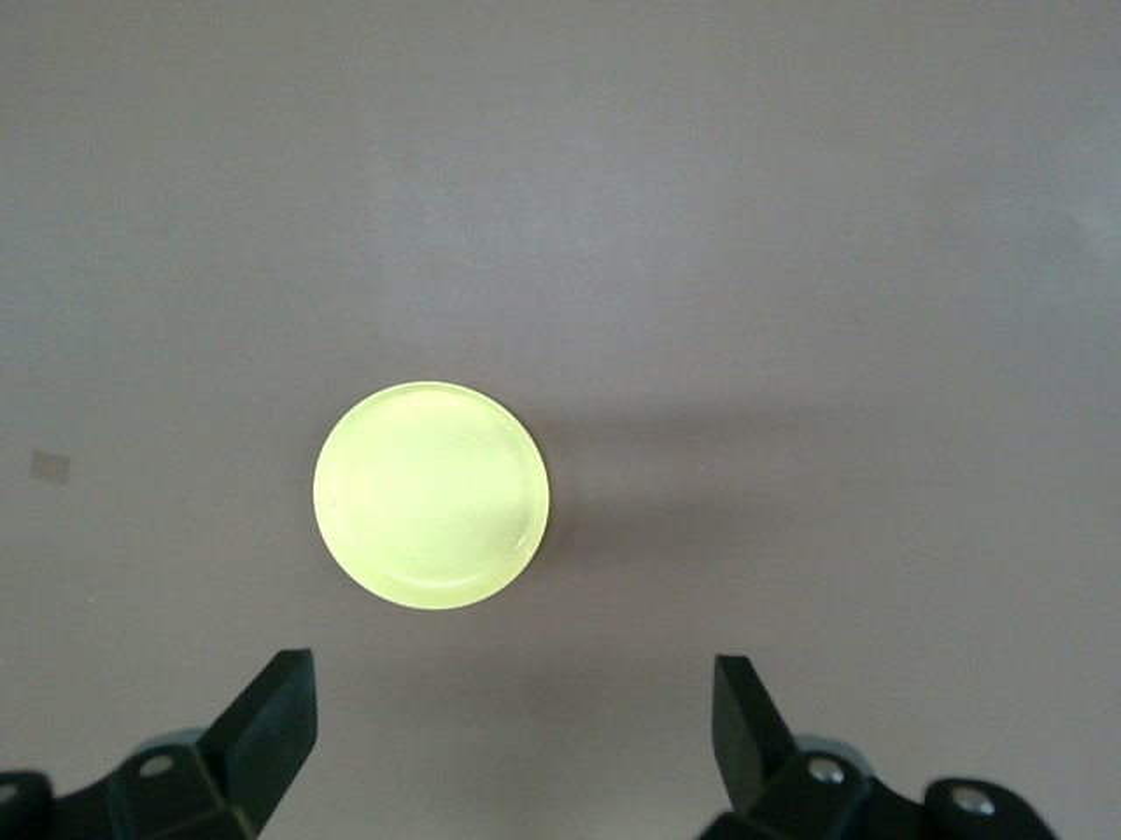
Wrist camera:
(1) the yellow plate at (430, 494), width
Use cm. Number only.
Solution: 19
